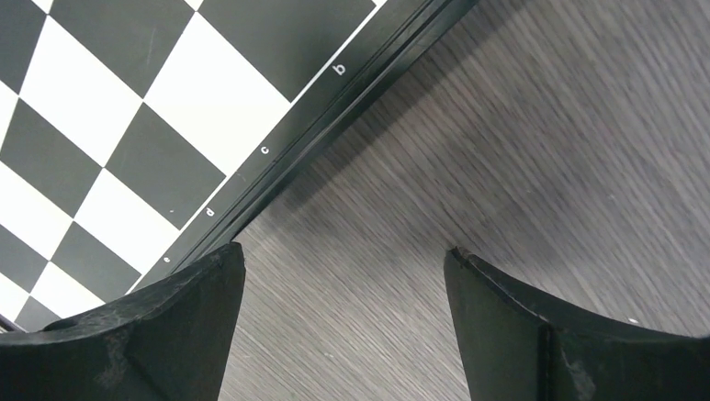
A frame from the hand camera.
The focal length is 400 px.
the point at <27, 50> depth (mm)	146
real distance the point at <256, 128> to the point at <584, 244> (mm)	120
viewer distance to the point at <256, 128> (mm)	141
camera depth of the point at <584, 244> (mm)	135
line length the point at <72, 146> to the point at <514, 148> (mm)	173
